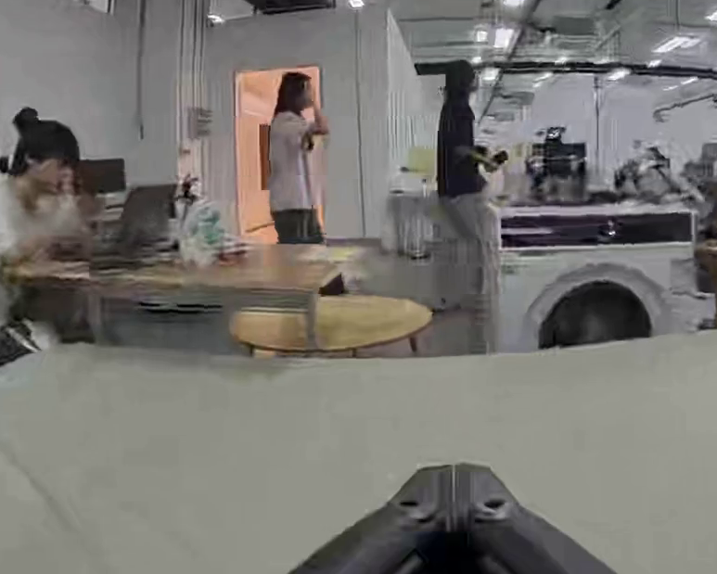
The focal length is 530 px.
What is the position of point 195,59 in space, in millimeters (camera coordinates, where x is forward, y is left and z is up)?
(5869, 2058, 2679)

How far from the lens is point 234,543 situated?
536 millimetres

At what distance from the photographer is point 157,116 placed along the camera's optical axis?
569.7cm

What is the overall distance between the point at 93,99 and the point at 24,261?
4683 millimetres

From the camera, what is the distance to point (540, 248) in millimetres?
1372

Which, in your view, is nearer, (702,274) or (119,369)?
(119,369)

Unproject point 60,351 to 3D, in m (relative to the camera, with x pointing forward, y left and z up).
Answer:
(1.204, 0.748, -0.173)

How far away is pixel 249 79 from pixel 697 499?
6628 mm

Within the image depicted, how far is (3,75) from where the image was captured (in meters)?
3.955

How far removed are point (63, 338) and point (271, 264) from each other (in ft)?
2.608

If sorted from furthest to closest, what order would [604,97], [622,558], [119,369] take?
[604,97] → [119,369] → [622,558]

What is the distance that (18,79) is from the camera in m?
4.139

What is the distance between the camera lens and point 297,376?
3.507 ft

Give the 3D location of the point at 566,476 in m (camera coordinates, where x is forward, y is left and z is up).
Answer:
(0.617, -0.257, -0.249)

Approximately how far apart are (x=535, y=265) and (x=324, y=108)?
17.305 feet

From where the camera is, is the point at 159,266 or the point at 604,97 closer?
the point at 159,266

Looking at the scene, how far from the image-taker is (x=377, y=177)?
20.386ft

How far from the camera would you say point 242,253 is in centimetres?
152.8

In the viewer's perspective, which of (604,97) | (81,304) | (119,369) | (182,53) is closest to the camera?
(119,369)

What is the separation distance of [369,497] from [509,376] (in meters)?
0.467

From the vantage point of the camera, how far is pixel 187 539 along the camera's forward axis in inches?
21.26

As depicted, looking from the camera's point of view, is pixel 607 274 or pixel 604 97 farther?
pixel 604 97

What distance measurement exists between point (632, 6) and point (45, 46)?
799.4 centimetres
